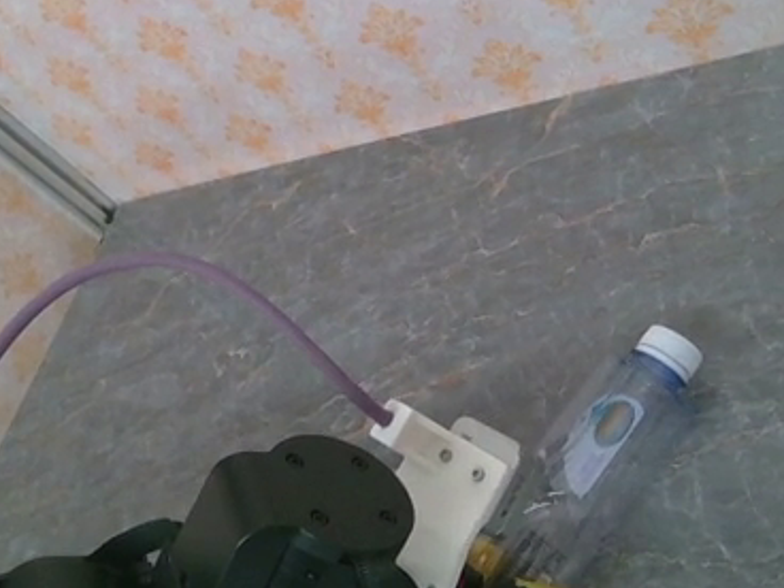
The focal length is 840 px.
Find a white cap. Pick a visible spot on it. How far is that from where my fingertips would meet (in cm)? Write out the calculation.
Where the fingertips would meet: at (386, 587), depth ≈ 9.3 cm
White cap: at (667, 346), depth ≈ 43.3 cm
Ahead = object depth - fingertip depth = 43.3 - 9.3 = 34.0 cm
Right of the fingertips ≈ 14.8 cm
Down from the fingertips ≈ 0.2 cm
Distance = sqrt(ahead^2 + right^2 + down^2) = sqrt(34.0^2 + 14.8^2 + 0.2^2) = 37.1 cm
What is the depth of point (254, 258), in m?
0.760
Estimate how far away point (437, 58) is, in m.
0.673
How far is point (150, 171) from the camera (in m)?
0.931
